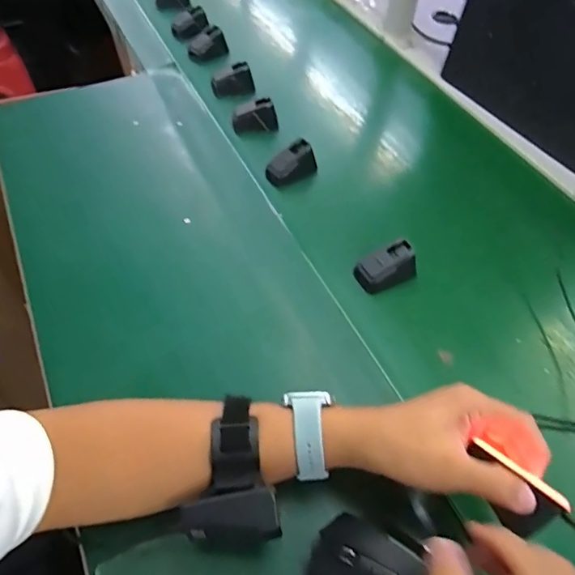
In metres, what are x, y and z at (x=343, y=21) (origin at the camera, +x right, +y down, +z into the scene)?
(0.125, -0.590, 1.045)

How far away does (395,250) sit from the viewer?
53.4 cm

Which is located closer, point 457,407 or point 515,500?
point 515,500

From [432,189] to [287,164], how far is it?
11.80 inches

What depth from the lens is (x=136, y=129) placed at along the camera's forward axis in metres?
0.680

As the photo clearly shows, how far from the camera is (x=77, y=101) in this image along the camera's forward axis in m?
0.709

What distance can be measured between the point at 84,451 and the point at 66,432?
0.78 inches

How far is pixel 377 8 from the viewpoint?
0.964 m

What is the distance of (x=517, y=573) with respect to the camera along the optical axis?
272 mm

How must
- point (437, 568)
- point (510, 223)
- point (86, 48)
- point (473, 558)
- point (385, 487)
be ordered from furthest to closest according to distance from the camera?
point (86, 48), point (510, 223), point (385, 487), point (473, 558), point (437, 568)

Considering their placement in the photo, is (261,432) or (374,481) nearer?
(261,432)

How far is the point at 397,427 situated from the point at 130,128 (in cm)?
56.3

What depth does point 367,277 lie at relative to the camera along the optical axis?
52.9cm

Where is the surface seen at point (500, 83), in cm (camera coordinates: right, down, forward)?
(31.6, -30.2, 69.9)

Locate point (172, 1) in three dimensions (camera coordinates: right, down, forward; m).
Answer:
(-0.223, -0.556, 0.916)

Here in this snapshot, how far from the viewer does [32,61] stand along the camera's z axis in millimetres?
1717

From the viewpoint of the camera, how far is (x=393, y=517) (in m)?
0.403

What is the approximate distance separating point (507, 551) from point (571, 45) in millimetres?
636

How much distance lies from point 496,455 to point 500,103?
56.6 cm

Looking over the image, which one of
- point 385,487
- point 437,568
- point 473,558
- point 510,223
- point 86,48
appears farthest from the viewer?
point 86,48

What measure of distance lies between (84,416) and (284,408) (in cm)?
15.3

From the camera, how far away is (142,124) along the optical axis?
684mm

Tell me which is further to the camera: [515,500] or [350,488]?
[350,488]
